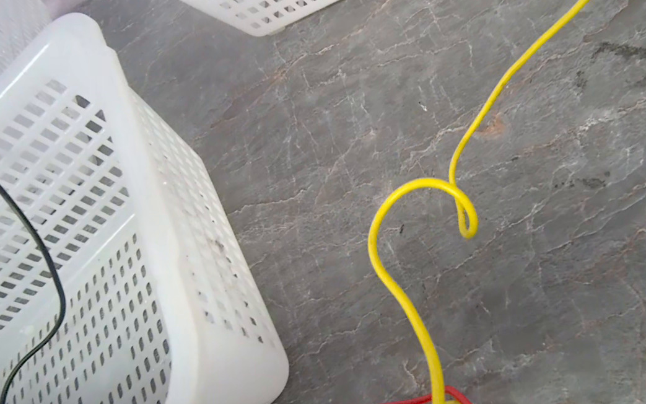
In the actual world, point (x=503, y=202) is how far from point (x=613, y=300)?
Roughly 0.07 m.

In the actual world, point (x=145, y=42) is how far from point (x=21, y=316)?
Roughly 0.25 m.

In the actual world, point (x=235, y=295) is how far from point (x=445, y=196)?
Roughly 0.13 m.

